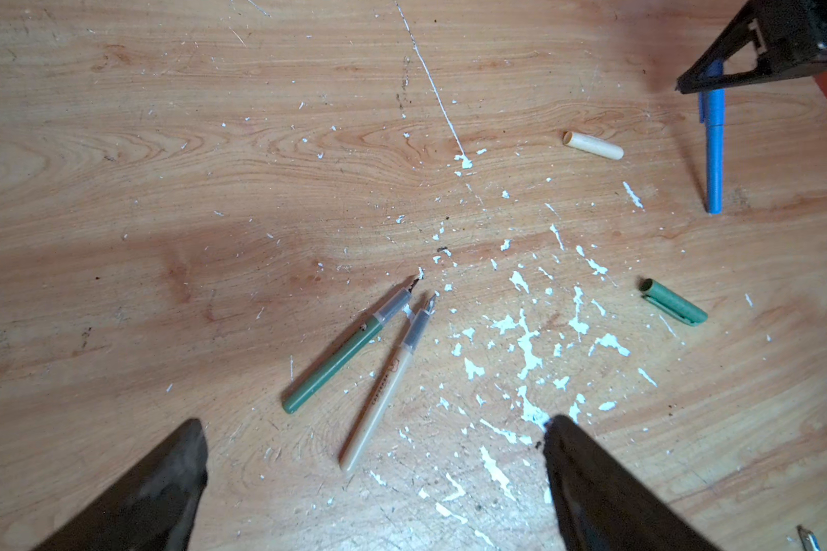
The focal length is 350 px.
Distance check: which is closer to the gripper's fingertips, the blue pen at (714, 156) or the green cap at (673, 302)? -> the green cap
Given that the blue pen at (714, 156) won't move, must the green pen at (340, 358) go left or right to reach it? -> right
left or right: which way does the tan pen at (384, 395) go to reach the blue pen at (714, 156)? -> right
